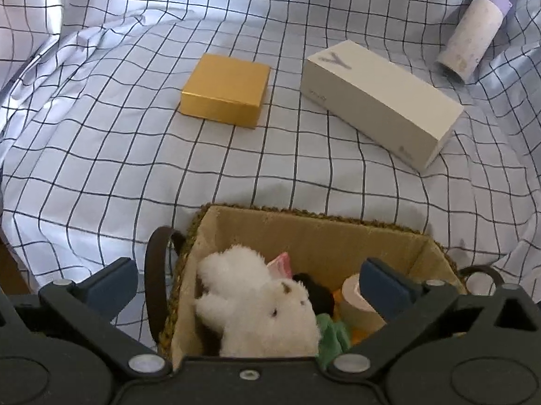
The vertical direction in the picture that takes the purple-capped bottle at (472, 30) to the white plush toy at (262, 305) is down.
The side of the image the purple-capped bottle at (472, 30) must move toward to reach the long white box at (378, 105) is the left.
The side of the image the purple-capped bottle at (472, 30) must move toward to reach the white plush toy at (262, 305) is the left.
Against the purple-capped bottle at (472, 30), in depth from the camera, the white plush toy at (262, 305) is closer.
The checked cloth at (108, 156) lies, in relation to the purple-capped bottle at (472, 30), on the left side of it in the image.
